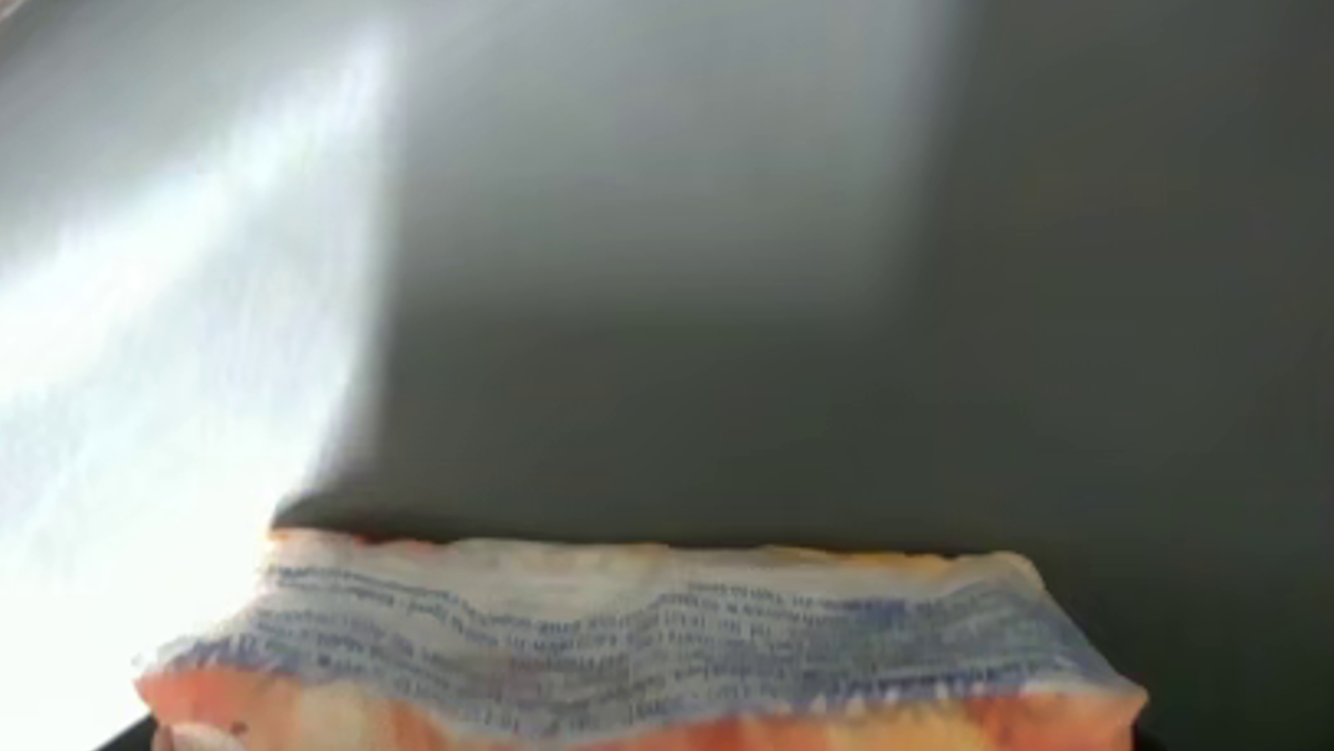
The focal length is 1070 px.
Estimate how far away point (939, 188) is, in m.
0.091
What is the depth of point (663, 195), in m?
0.093
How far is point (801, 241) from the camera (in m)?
0.093
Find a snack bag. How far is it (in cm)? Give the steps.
Pixel: (509, 736)
Opposite edges: (158, 732), (1129, 732)
Size in the image = 1129 - 158 = 971 px
Actual size ~ 6.2 cm
Depth = focal length * actual size / size in the image = 1070 * 6.2 / 971 = 6.8 cm
